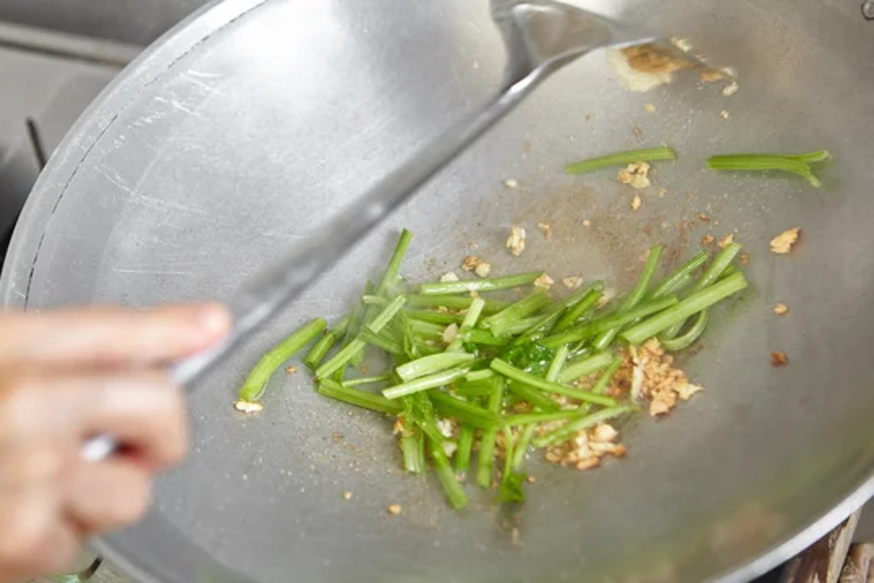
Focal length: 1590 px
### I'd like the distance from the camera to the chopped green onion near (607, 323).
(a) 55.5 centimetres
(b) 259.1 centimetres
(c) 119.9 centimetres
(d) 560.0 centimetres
(a) 55.5 centimetres

